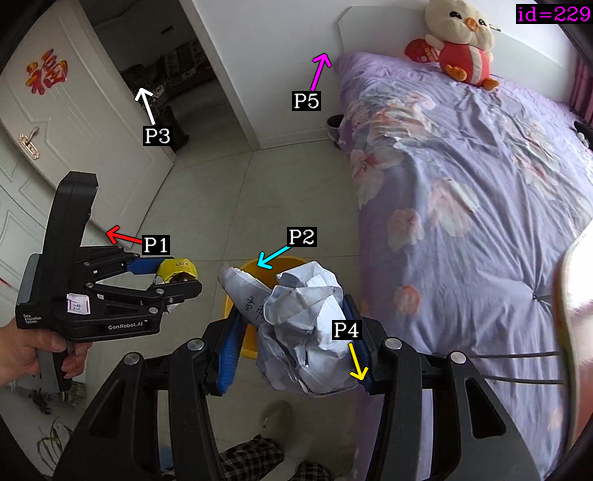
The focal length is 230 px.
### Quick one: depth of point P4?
About 2.8 inches from the camera.

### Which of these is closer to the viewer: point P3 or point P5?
Point P5 sits closer.

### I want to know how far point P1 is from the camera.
Roughly 42.0 inches from the viewpoint.

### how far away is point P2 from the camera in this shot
20.3 inches.

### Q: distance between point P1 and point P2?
About 48.5 inches.

